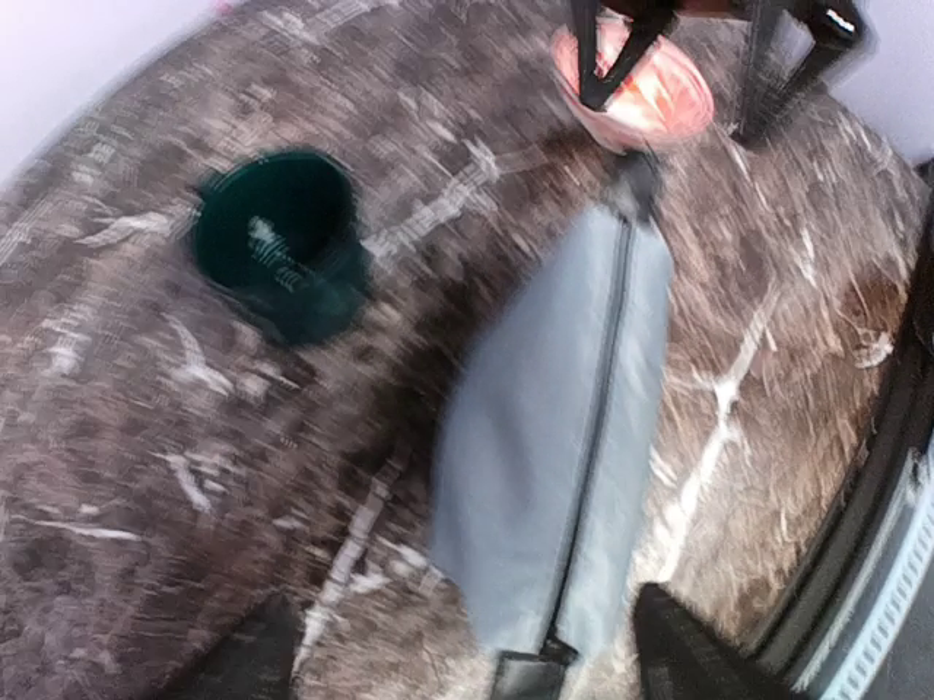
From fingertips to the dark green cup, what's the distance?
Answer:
Close to 25.4 cm.
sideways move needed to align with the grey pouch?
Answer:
I'd say 3.4 cm to the right.
